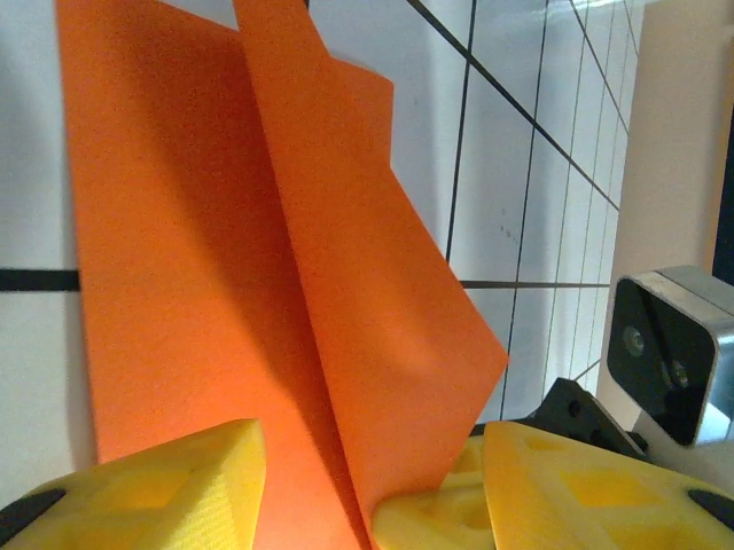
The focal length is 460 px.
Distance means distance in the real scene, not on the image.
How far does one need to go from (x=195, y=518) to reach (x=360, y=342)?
0.057 meters

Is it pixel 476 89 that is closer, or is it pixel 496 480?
pixel 496 480

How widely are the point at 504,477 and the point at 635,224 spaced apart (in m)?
0.654

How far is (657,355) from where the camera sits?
13.6 cm

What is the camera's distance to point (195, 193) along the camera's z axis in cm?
9.9

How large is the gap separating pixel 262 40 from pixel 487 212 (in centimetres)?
16.8

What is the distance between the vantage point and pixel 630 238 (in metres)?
0.626

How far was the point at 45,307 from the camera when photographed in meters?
0.078

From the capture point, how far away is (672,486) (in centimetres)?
6.5

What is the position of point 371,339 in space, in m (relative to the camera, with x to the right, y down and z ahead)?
(0.001, 0.015, 0.109)

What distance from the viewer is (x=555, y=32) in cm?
29.2

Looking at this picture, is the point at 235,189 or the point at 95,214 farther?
the point at 235,189

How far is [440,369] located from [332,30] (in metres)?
0.098

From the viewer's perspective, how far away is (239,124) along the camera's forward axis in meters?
0.106

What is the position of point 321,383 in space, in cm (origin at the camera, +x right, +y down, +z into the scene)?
(-1.3, 3.2, 13.9)

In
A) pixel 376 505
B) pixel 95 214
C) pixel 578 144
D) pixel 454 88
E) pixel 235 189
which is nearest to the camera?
pixel 95 214

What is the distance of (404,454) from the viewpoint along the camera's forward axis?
127mm
